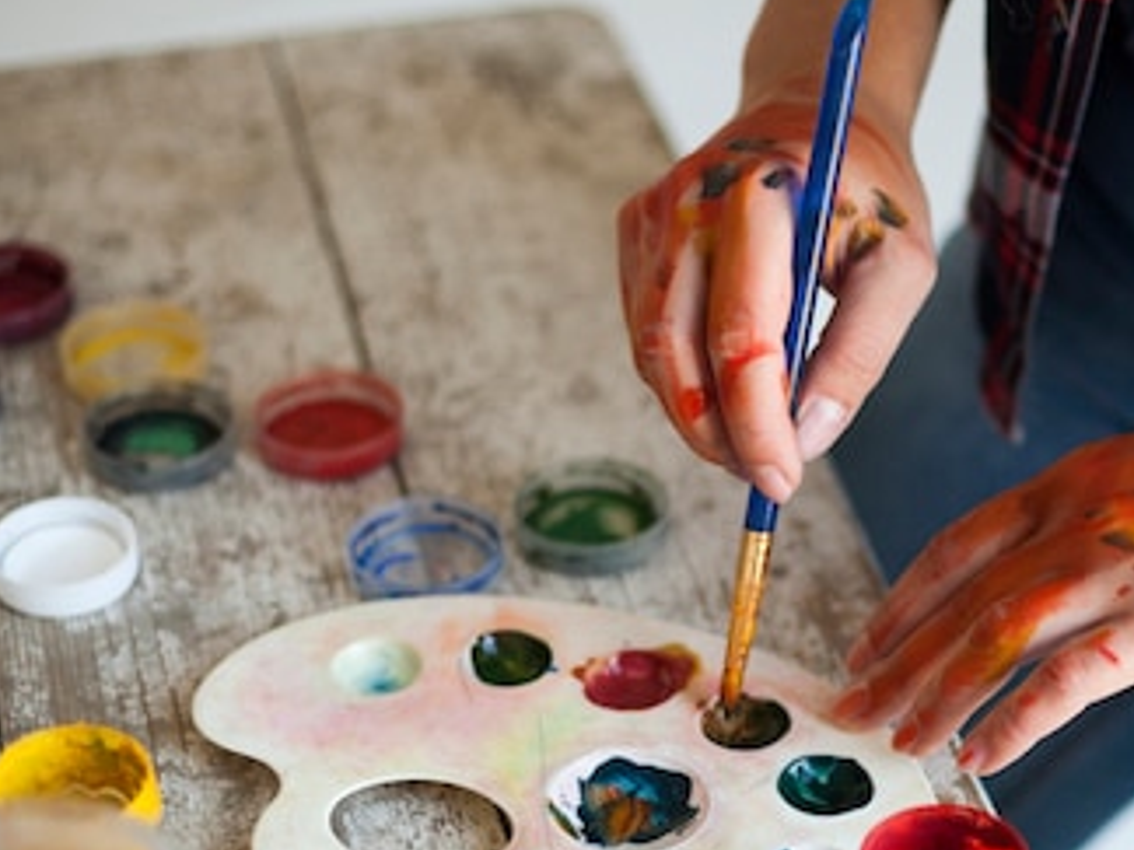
Looking through the camera, the paintbrush seen at column 803, row 316 is about 998 millimetres away.
Looking through the camera, the artist palette seen at column 551, row 785 is about 962 millimetres away.
